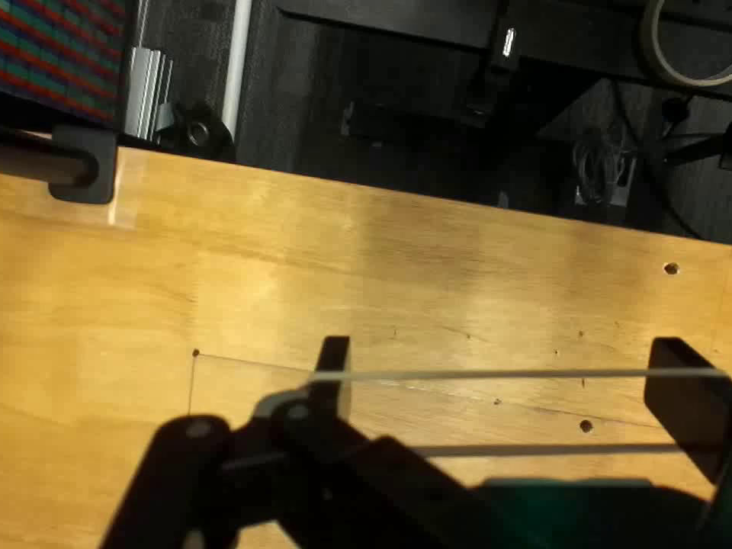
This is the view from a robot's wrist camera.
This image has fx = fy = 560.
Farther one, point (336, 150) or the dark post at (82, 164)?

point (336, 150)

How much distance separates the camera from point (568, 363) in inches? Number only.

16.1

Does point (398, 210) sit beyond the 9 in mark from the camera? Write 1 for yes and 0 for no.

1

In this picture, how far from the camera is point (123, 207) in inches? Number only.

16.9

